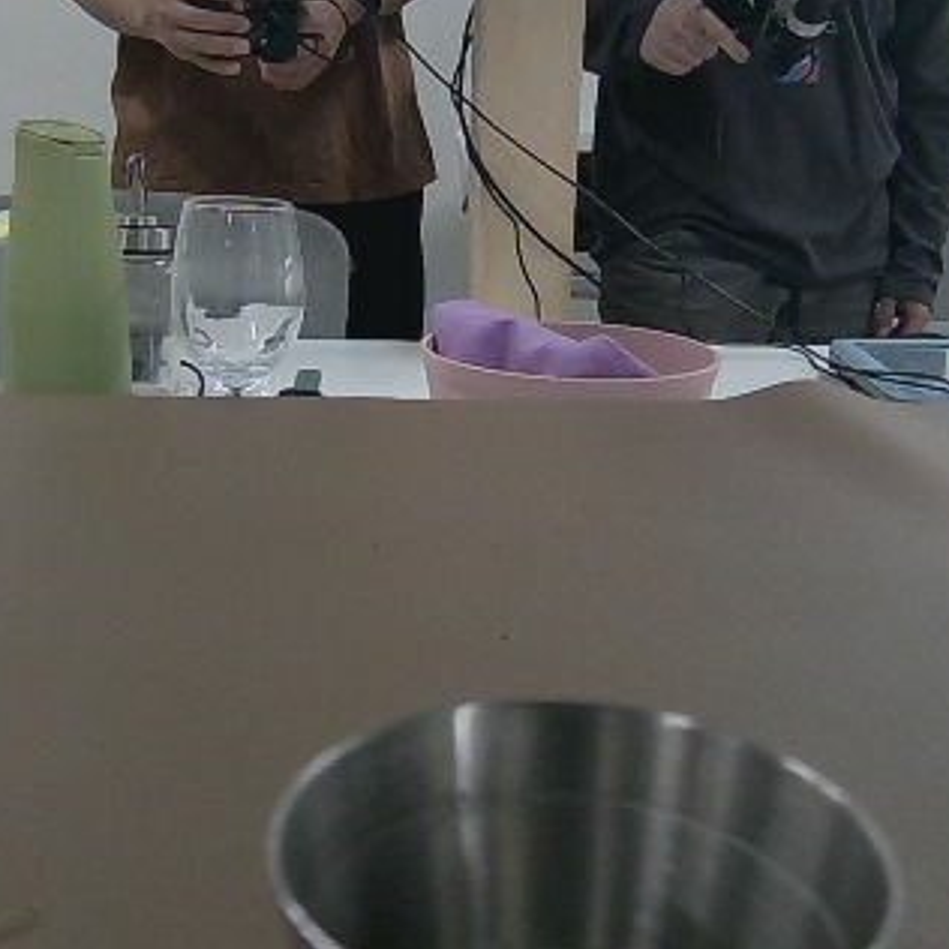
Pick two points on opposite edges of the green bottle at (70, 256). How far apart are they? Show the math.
Physical size ≈ 5.8 cm
Edges: (7, 256), (118, 256)
Size in the image = 118 - 7 = 111 px
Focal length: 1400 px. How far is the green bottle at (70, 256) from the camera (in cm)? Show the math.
Depth = focal length * physical size / size in the image = 1400 * 5.8 / 111 = 73.2 cm
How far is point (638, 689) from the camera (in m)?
0.404
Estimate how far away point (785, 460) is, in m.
0.646
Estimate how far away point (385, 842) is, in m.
0.121
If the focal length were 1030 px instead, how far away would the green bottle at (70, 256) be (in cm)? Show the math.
Depth = focal length * physical size / size in the image = 1030 * 5.8 / 111 = 53.8 cm
